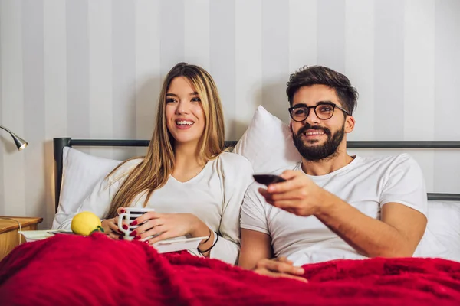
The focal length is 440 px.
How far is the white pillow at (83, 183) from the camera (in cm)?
189.6
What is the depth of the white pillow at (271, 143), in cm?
172.4
